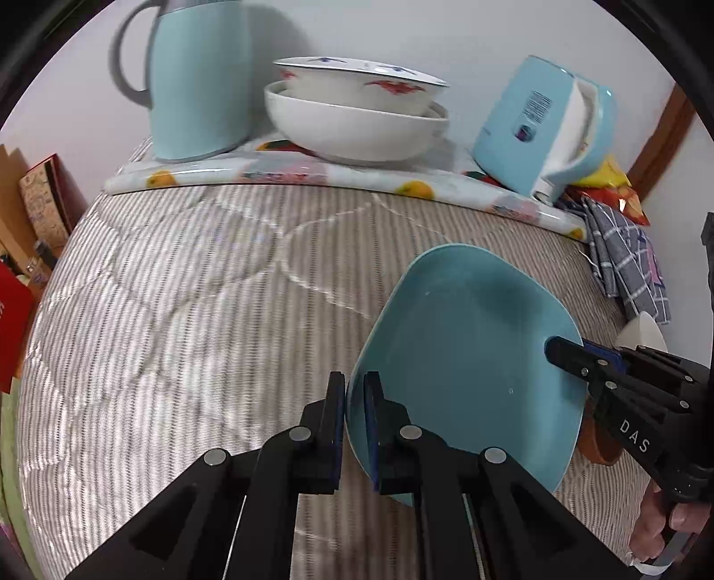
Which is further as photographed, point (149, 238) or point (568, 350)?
point (149, 238)

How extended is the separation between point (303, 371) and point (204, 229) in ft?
0.461

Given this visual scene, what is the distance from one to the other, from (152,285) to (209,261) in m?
0.049

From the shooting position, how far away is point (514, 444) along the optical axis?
12.6cm

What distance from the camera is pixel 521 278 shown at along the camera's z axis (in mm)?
139

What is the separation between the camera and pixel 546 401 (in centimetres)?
13.1

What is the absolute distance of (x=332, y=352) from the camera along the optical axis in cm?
16.3

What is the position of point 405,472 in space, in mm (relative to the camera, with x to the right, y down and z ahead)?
(14, 43, 64)

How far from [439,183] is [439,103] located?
0.212 m

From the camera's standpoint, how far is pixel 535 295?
0.140 m

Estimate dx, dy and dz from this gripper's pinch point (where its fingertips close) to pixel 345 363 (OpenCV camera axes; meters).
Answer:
(-0.004, -0.003, 0.031)

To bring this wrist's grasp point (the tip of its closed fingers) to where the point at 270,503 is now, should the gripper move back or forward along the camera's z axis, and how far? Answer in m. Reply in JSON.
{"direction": "back", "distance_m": 0.082}

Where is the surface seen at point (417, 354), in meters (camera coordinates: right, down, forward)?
(0.033, 0.023, 0.136)

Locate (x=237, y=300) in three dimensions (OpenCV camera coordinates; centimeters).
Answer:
(-7.5, -0.6, 16.9)

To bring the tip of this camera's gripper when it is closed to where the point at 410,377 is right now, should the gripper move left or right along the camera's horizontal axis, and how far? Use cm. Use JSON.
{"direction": "right", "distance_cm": 2.9}

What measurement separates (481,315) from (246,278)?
15.3 centimetres

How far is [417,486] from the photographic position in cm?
5.7

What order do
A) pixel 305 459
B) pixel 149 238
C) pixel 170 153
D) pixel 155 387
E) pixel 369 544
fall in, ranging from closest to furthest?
pixel 305 459 < pixel 369 544 < pixel 155 387 < pixel 149 238 < pixel 170 153

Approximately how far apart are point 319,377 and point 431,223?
16.8cm

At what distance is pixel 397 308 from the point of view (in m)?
0.131

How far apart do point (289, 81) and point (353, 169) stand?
11.1cm

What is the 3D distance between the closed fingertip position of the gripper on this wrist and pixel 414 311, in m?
0.048

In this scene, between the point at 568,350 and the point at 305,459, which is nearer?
the point at 305,459

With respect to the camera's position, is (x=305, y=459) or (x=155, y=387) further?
(x=155, y=387)

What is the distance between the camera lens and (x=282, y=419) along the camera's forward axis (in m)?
0.140

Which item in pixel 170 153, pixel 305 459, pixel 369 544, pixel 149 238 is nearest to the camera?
pixel 305 459

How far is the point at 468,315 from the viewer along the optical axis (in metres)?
0.149
